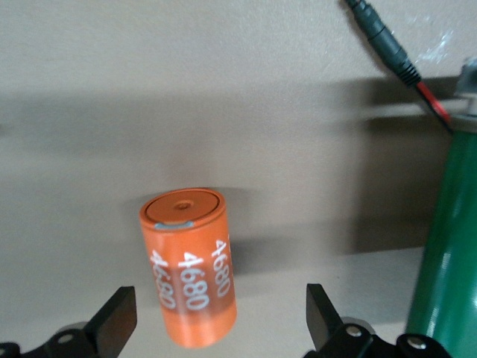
how far is the orange cylinder at pixel (184, 227) away from the gripper tips
Report lengths in centimetres. No need to be exact. 5 cm.
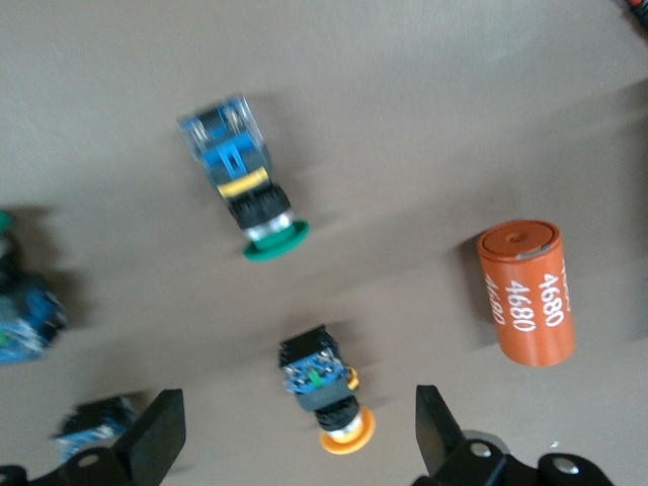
how far is the orange cylinder at pixel (520, 252) away from the gripper tips
Report lengths in centimetres. No need to be exact. 14 cm.
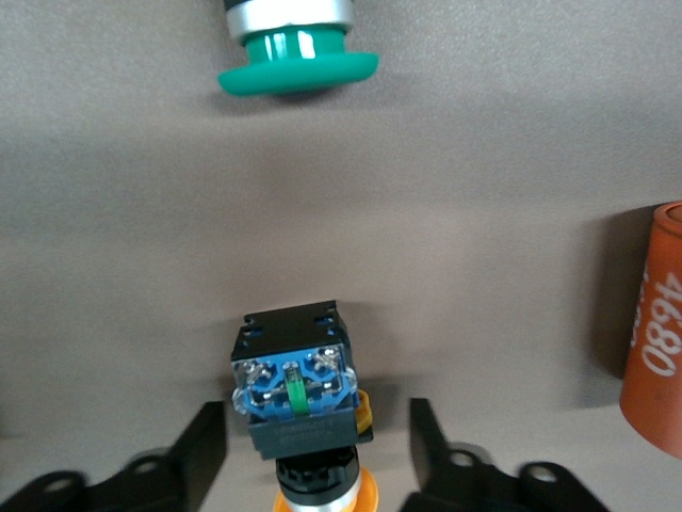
how far is the orange cylinder at pixel (652, 386) away from the gripper tips
Report lengths in centimetres. No need to be exact. 12 cm.
